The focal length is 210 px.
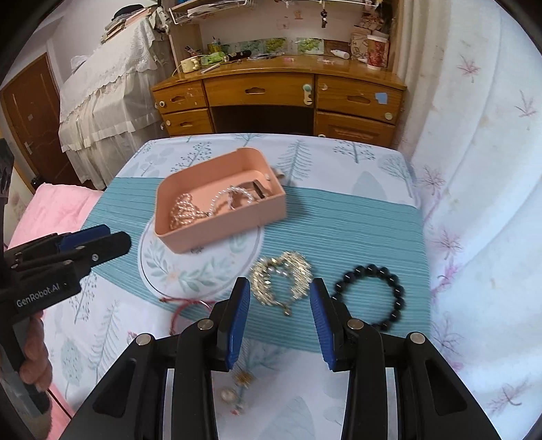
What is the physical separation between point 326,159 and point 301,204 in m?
0.123

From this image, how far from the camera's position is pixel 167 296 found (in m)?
0.237

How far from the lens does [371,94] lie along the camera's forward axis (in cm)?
62.5

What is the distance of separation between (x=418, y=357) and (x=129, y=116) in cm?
134.8

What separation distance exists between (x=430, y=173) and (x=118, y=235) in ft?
2.237

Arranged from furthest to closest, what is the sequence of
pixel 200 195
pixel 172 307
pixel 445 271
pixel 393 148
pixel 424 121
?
1. pixel 393 148
2. pixel 424 121
3. pixel 445 271
4. pixel 200 195
5. pixel 172 307

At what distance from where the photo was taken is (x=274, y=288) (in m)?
0.233

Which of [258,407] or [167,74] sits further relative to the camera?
[167,74]

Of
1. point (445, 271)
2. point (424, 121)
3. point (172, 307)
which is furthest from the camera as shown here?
point (424, 121)

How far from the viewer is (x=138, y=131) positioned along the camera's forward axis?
3.201ft

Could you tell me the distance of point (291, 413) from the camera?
0.474 ft

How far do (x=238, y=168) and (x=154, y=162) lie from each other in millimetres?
240

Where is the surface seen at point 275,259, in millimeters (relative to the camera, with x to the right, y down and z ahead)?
(6, 47, 248)

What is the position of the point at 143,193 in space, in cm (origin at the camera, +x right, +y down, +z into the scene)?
(-25.9, -5.7, 37.2)

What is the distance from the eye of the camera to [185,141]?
47.5 centimetres

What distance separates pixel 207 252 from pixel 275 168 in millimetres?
188

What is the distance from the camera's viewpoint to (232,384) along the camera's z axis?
6.65 inches

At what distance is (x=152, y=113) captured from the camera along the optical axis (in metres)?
0.991

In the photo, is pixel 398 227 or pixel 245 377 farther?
pixel 398 227

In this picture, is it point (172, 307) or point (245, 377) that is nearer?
point (245, 377)

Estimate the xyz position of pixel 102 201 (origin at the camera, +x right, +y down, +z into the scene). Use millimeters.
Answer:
(-401, -52, 384)

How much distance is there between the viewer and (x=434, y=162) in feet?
1.407

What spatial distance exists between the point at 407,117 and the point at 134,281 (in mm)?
897
